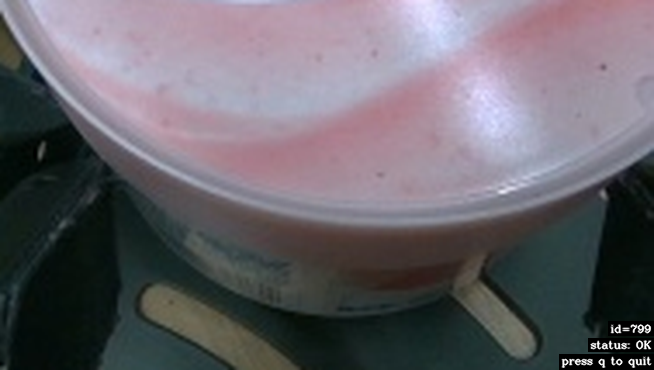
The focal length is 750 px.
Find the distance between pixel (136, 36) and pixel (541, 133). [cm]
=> 3.7
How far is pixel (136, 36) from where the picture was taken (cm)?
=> 6.8
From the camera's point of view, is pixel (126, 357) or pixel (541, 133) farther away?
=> pixel (126, 357)
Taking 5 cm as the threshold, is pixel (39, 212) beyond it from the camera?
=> Yep.
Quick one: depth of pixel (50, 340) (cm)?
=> 7.0
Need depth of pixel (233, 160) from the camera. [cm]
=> 6.5
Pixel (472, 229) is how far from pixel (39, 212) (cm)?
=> 4.5
